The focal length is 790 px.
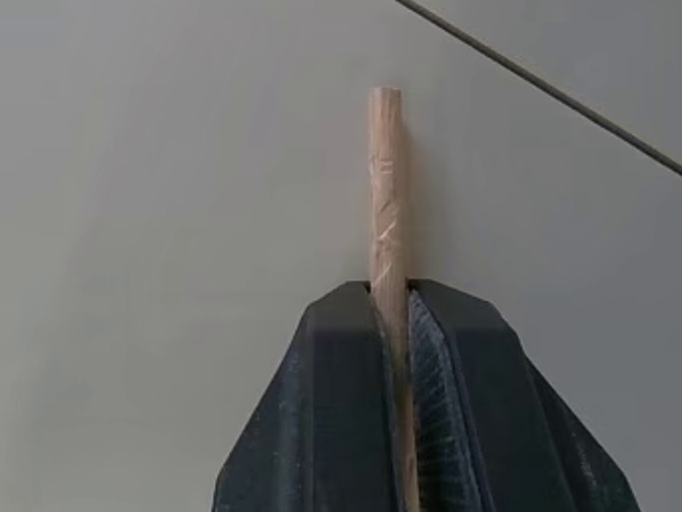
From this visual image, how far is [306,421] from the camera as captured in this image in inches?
2.67

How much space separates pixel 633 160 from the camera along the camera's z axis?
0.376ft

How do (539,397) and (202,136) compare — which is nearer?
(539,397)

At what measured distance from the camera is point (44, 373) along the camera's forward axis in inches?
3.92

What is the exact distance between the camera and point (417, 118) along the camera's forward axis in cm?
11.1

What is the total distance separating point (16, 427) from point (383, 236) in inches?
2.09

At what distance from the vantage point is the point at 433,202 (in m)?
0.11

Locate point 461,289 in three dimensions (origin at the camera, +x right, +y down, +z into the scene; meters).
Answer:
(0.016, 0.005, 0.108)

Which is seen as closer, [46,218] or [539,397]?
[539,397]

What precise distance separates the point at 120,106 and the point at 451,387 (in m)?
0.06

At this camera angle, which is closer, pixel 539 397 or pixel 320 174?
pixel 539 397

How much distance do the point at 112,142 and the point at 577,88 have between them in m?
0.07

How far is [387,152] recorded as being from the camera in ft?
0.36

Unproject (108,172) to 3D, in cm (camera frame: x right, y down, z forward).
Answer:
(-3.1, -1.1, 10.3)

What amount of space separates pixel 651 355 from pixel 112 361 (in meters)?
0.07

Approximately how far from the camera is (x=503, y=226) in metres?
0.11

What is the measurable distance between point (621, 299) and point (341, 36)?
54 mm

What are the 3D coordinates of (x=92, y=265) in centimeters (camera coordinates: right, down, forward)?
(-3.2, 0.1, 10.1)

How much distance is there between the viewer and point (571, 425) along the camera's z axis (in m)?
0.07

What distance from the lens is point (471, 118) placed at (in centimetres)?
11.2
